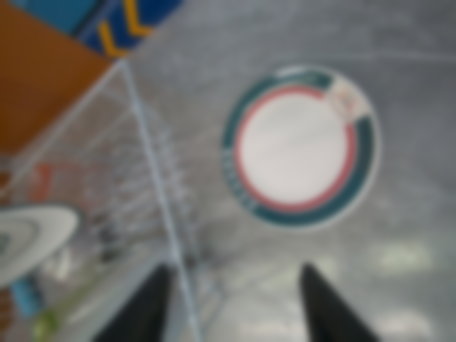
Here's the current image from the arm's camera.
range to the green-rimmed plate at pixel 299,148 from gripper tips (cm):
18
